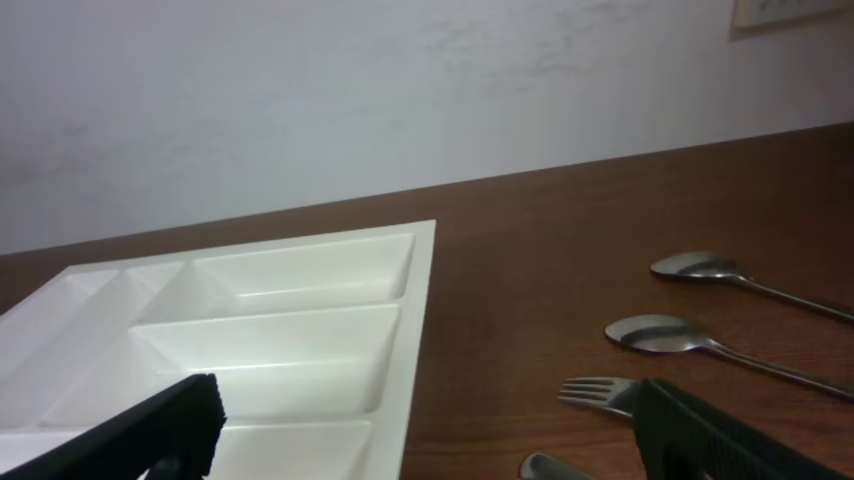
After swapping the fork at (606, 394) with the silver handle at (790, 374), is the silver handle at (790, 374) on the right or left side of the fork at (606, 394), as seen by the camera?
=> Left
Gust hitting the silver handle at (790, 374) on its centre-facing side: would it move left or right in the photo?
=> Right
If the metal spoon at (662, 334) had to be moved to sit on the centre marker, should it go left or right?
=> Left
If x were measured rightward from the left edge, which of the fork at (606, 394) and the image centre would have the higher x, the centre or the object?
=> The object
